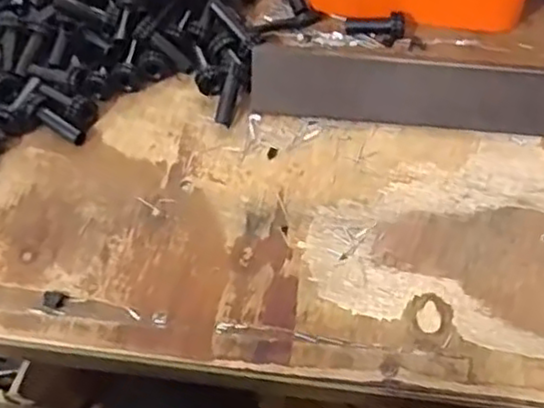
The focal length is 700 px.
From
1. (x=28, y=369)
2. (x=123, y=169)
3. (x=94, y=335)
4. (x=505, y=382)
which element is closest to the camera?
(x=505, y=382)

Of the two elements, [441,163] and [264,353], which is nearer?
[264,353]

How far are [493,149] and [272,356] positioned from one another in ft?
0.600

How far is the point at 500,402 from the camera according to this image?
349mm

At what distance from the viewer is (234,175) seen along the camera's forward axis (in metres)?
0.426

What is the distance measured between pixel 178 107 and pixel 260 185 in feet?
0.250

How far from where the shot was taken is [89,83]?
0.448 m

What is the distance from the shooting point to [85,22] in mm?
463

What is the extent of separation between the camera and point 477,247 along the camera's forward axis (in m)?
0.390

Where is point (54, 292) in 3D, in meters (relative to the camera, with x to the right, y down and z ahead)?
(-0.118, 0.050, 0.402)

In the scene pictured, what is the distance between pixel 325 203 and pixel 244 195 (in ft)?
0.157

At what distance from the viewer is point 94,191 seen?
43.0 centimetres

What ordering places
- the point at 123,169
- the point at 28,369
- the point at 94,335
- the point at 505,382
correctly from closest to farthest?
the point at 505,382, the point at 94,335, the point at 123,169, the point at 28,369

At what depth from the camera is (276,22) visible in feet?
1.541

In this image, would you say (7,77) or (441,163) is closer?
(441,163)

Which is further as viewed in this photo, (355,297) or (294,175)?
(294,175)

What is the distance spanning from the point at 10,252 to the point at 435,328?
0.242 m

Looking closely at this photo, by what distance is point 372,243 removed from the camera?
0.398 metres

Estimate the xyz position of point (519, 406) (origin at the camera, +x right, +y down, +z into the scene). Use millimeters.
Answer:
(131, 107, 347)

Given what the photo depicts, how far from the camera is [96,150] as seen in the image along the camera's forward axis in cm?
44.3

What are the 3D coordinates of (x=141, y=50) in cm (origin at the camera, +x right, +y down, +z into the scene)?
(-7.8, -9.4, 45.7)

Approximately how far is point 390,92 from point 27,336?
0.257 metres

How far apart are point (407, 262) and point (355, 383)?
76 mm
